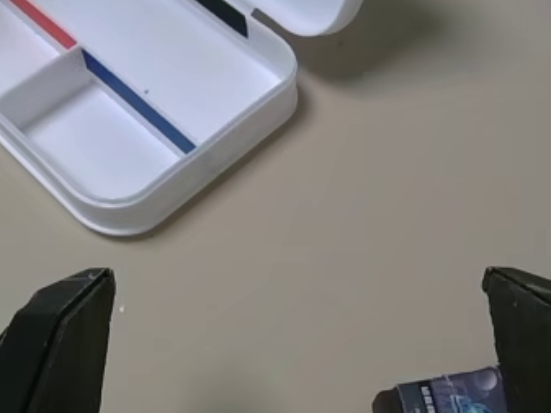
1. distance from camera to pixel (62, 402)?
9.1cm
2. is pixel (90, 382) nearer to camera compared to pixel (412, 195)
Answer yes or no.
yes
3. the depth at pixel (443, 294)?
17.8cm
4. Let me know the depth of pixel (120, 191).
19.7cm
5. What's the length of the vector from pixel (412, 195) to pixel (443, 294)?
3.3cm
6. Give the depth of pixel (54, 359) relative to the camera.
8.9cm
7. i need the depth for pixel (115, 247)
18.6cm
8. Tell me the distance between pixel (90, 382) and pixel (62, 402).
1.5cm
